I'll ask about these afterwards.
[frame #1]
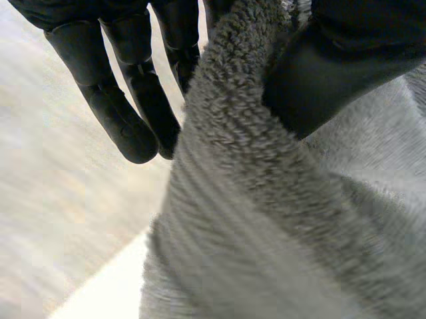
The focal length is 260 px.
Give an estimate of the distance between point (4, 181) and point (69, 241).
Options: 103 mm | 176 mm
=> 176 mm
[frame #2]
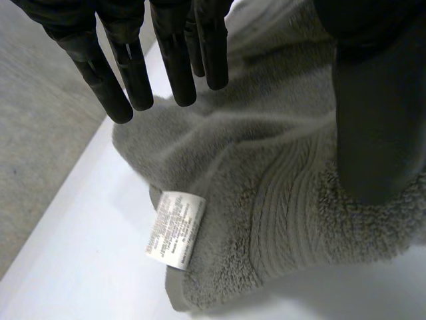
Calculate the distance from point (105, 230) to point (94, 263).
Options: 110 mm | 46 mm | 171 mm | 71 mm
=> 46 mm
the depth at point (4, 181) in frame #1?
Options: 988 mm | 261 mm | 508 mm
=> 508 mm
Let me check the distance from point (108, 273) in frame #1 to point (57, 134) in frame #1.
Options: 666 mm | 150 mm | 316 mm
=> 316 mm
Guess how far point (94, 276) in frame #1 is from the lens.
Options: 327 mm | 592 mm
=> 592 mm
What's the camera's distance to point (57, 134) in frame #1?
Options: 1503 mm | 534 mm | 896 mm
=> 534 mm
